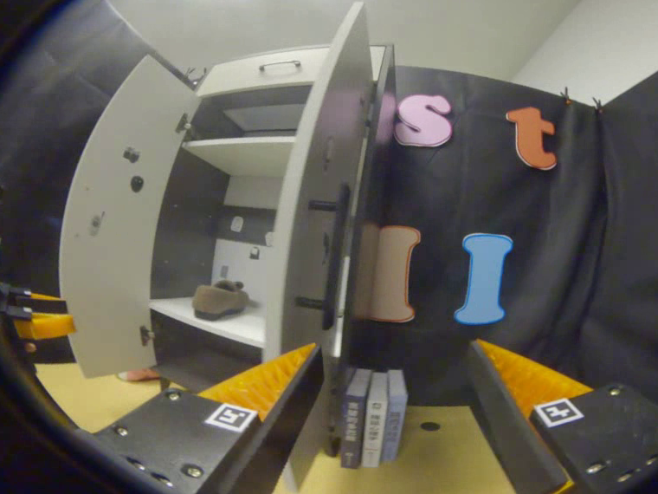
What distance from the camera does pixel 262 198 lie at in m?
0.850

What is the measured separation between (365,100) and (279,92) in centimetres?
30.4

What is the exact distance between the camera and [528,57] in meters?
1.118

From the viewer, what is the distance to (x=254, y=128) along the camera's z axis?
2.743 ft

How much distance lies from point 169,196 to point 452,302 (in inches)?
33.29

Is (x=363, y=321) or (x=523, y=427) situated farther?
(x=363, y=321)

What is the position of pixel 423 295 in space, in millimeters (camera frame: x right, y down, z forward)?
(266, 160, 749)

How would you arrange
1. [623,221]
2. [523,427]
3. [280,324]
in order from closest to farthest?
[523,427], [280,324], [623,221]

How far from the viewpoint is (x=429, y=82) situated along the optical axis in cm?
77.3

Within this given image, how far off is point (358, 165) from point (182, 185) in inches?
20.03

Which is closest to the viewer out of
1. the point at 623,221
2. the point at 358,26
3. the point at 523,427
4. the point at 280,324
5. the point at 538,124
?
the point at 523,427

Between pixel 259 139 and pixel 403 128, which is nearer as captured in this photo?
pixel 259 139

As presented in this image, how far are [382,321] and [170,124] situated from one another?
33.01 inches

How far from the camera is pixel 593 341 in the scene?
1.740 feet

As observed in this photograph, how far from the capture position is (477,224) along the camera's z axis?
71.2 centimetres

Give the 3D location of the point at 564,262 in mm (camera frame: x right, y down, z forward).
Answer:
(695, 66, 610)

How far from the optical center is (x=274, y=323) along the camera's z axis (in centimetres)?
22.2

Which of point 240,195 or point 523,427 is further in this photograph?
point 240,195

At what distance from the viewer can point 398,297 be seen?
0.763 m

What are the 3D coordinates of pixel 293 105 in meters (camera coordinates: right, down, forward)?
(-0.116, -0.426, 0.659)

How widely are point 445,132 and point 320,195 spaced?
0.682 m

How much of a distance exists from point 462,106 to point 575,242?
0.635 metres

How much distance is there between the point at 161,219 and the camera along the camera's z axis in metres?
0.615
